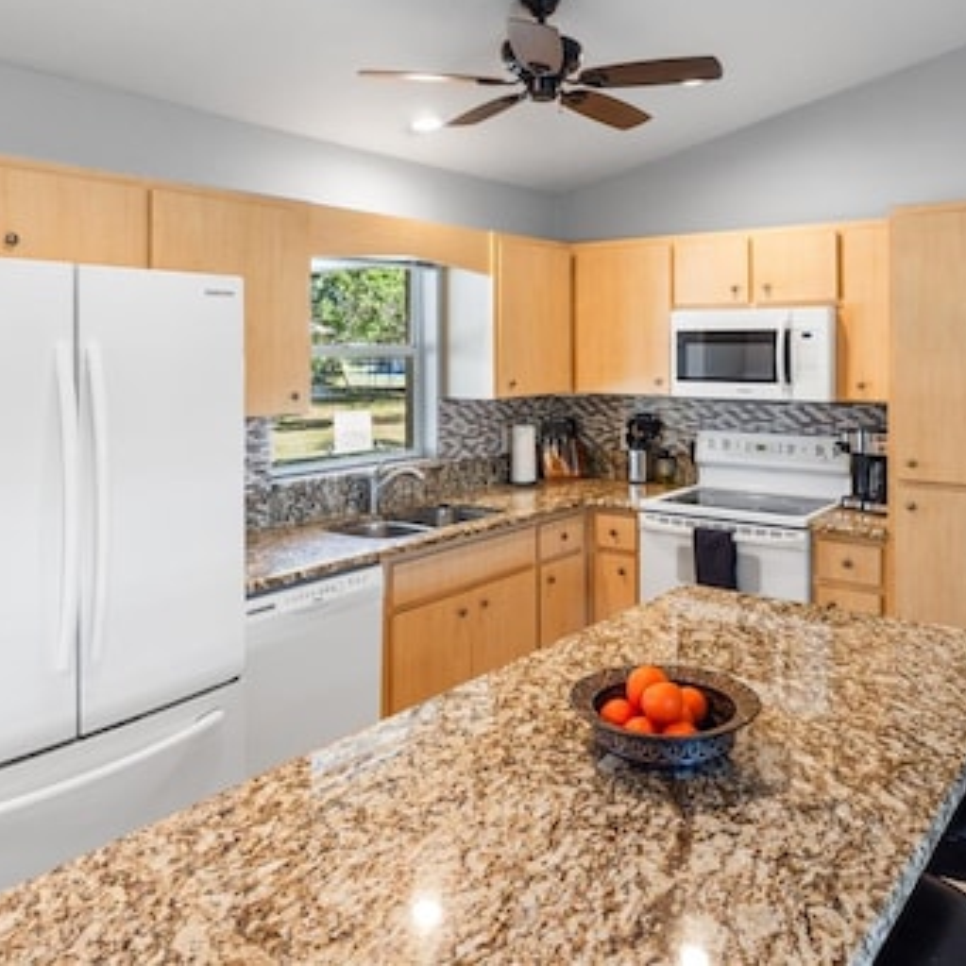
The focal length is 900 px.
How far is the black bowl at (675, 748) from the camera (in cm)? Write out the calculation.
Opposite edges: (570, 707), (761, 707)
Real size: about 30.4 cm
Size in the image = 761 - 570 = 191 px
Depth = focal length * real size / size in the image = 900 * 30.4 / 191 = 143.2 cm
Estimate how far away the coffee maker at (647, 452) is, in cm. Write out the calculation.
Opposite edges: (646, 411), (638, 485)
Real size: about 39.2 cm
Size in the image = sqrt((646 - 638)^2 + (485 - 411)^2) = 74 px
Depth = focal length * real size / size in the image = 900 * 39.2 / 74 = 476.8 cm
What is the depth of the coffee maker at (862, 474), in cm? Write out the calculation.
Opposite edges: (864, 428), (867, 509)
Real size: about 36.2 cm
Size in the image = sqrt((867 - 864)^2 + (509 - 428)^2) = 81 px
Depth = focal length * real size / size in the image = 900 * 36.2 / 81 = 402.2 cm
